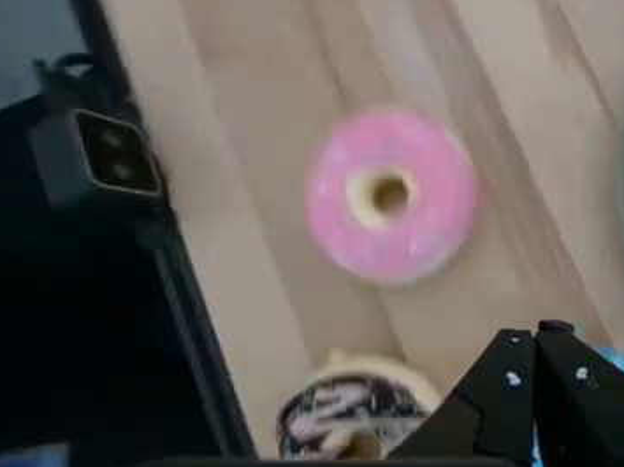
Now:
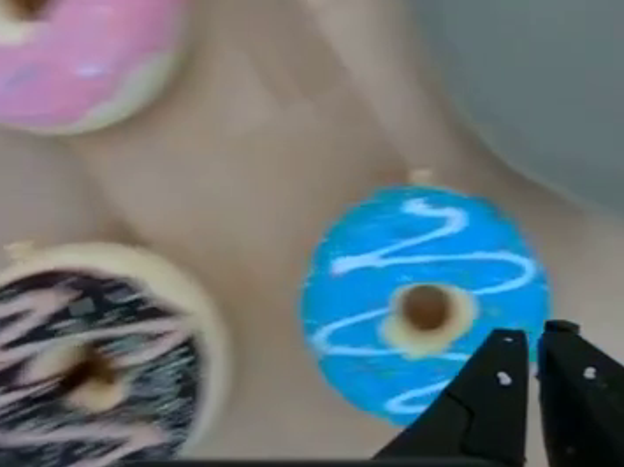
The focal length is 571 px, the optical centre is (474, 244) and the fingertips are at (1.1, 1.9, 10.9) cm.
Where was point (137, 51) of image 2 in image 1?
[444, 237]
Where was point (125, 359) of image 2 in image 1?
[387, 441]
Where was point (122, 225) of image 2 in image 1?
[397, 349]
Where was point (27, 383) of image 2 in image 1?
[322, 448]
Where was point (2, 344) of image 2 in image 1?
[317, 418]
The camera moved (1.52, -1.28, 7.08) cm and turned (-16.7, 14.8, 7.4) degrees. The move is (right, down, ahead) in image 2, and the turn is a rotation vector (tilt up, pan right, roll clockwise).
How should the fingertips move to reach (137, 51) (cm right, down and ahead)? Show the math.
In image 1: (444, 237)
Lens distortion: small
With the camera's turn undone = (444, 237) rotated by (16.7, -14.8, -7.4) degrees = (272, 74)
Disparity in x = 272 - 137 = 135 px
Pixels from centre = 272 - 474 = -202 px
Depth = (focal length * move right - pixels from centre * move ahead) / disparity = (571 * 1.52 - (-202) * 7.08) / 135 = (867.92 - (-1430.16)) / 135 = 2298.08 / 135 = 17.0 cm
Right of the camera = (x - centre x) * depth / focal length = (137 - 474) * 17.0 / 571 = -10.0 cm
Down from the camera = (y - centre y) * depth / focal length = (51 - 244) * 17.0 / 571 = -5.7 cm
Offset = (right, down, depth) - fingertips = (-10.0, -5.7, 17.0) - (1.1, 1.9, 10.9) = (-11.1, -7.6, 6.1) cm
Between the fingers? no
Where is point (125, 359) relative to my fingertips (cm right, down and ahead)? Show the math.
In image 1: (387, 441)
Lens distortion: small
With the camera's turn undone = (387, 441) rotated by (16.7, -14.8, -7.4) degrees = (253, 293)
Disparity in x = 253 - 125 = 128 px
Pixels from centre = 253 - 474 = -221 px
Depth = (focal length * move right - pixels from centre * move ahead) / disparity = (571 * 1.52 - (-221) * 7.08) / 128 = (867.92 - (-1564.68)) / 128 = 2432.6 / 128 = 19.0 cm
Right of the camera = (x - centre x) * depth / focal length = (125 - 474) * 19.0 / 571 = -11.6 cm
Down from the camera = (y - centre y) * depth / focal length = (359 - 244) * 19.0 / 571 = 3.8 cm
Offset = (right, down, depth) - fingertips = (-11.6, 3.8, 19.0) - (1.1, 1.9, 10.9) = (-12.7, 1.9, 8.1) cm
Between the fingers? no
